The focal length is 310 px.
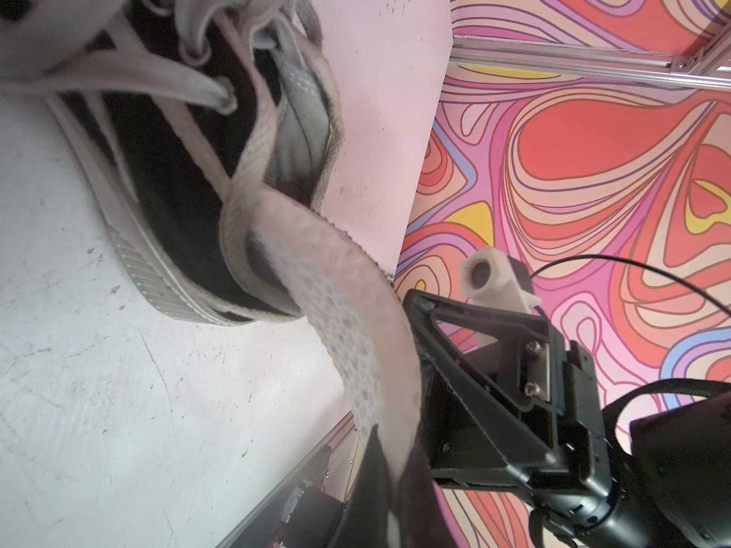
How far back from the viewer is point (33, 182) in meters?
0.112

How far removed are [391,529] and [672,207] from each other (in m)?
0.742

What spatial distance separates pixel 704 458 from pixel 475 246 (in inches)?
20.34

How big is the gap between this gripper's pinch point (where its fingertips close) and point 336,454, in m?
0.510

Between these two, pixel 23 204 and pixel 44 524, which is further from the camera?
pixel 44 524

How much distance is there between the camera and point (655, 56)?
516 mm

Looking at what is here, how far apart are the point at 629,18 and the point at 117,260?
771 millimetres

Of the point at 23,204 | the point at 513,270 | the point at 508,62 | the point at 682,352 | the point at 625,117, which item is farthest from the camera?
the point at 508,62

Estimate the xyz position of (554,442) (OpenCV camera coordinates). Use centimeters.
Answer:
(7.8, 6.5, 12.1)

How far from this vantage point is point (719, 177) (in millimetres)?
500

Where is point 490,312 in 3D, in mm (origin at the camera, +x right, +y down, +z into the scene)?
(65, 18, 153)

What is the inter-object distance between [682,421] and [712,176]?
622 millimetres

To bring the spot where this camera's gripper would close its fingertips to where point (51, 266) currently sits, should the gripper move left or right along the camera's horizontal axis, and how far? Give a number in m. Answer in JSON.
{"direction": "left", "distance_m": 0.125}

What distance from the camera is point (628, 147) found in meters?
0.547

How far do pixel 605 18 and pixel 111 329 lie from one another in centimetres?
77.8

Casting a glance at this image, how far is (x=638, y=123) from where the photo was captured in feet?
1.783

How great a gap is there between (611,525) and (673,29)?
714 millimetres

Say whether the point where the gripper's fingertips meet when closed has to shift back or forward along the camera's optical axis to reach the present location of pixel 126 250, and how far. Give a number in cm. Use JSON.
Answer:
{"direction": "forward", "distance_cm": 4.2}

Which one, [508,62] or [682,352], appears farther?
[508,62]

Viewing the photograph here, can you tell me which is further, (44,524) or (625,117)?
(625,117)

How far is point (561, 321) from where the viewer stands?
57.1 centimetres

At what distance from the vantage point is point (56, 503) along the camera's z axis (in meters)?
0.151

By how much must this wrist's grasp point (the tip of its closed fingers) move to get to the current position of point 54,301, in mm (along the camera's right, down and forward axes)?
(-128, -39, 32)

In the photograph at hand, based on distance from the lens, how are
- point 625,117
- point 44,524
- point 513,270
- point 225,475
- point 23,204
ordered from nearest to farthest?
point 23,204 < point 44,524 < point 513,270 < point 225,475 < point 625,117

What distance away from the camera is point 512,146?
617 mm

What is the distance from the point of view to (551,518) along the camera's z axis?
0.530 ft

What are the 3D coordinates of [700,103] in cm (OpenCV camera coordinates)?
(61.5, -29.3, 51.4)
